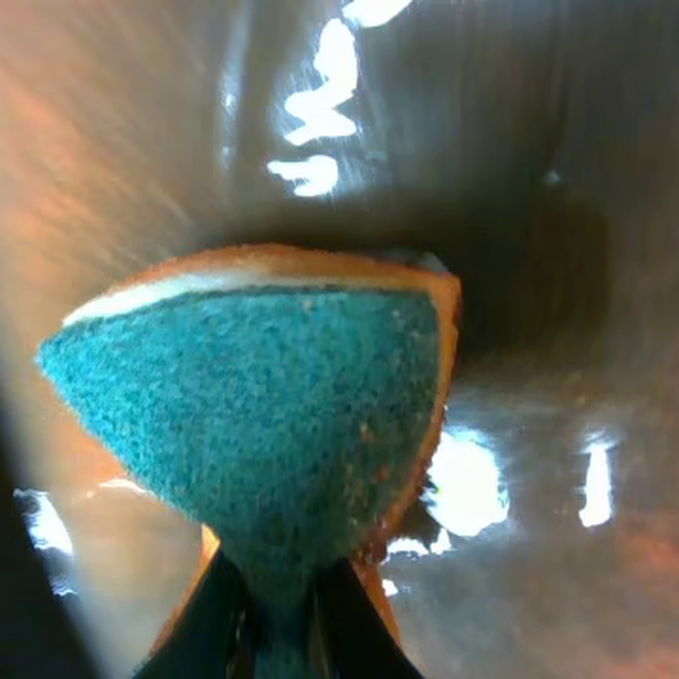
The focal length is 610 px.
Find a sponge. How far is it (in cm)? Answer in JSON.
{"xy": [266, 415], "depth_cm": 7.1}
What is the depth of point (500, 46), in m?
0.092
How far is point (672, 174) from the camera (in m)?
0.092
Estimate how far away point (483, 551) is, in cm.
12.5
